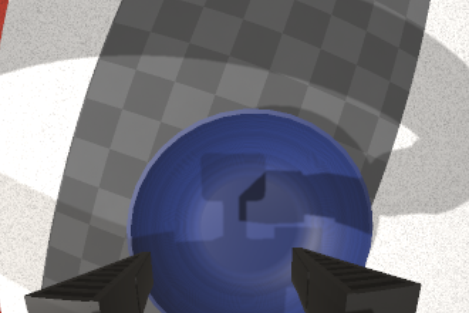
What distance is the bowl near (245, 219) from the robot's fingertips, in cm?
About 9.7 centimetres.

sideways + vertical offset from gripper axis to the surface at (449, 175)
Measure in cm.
Roughly 21.4 centimetres right and 3.7 centimetres up.

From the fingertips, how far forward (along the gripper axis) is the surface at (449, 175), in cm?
The surface at (449, 175) is 10.0 centimetres ahead.

